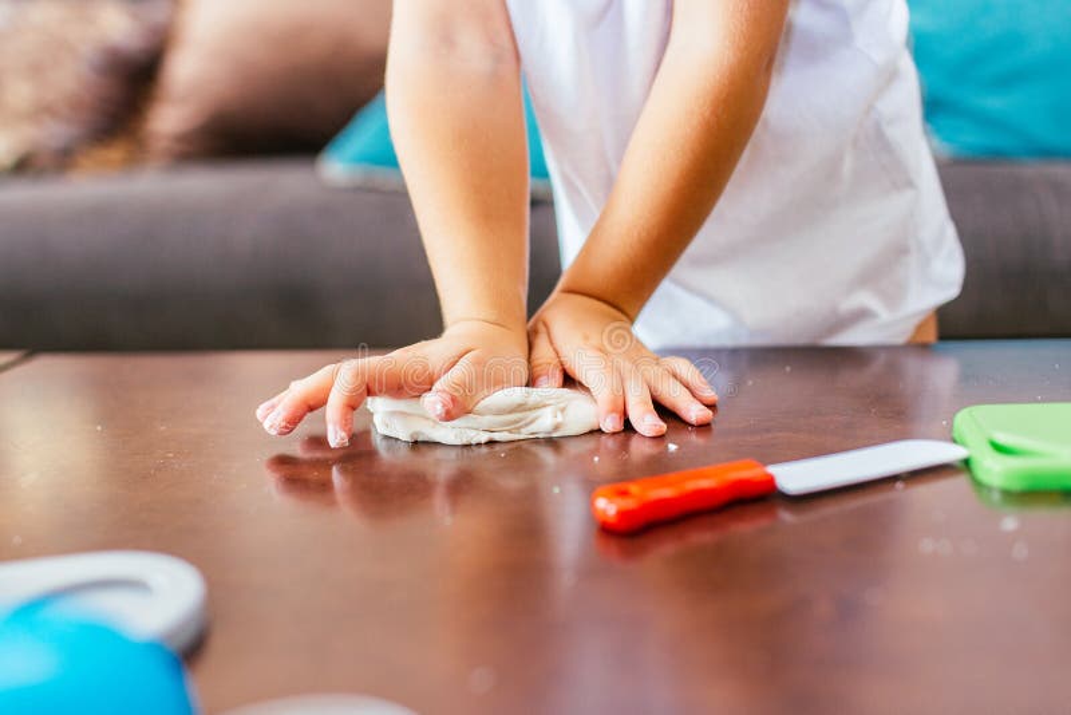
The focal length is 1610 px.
### What is the depth value of the plastic toy knife? Report lengths in centimetres.
I'd estimate 63 cm.

### Where along the depth axis is the spot at pixel (550, 47), counting from the camera? Report lengths in centimetres.
Looks like 101 cm.

### How far is the white knife blade from me, looking through this camera? Report lengths in centimetres.
Around 65 cm.

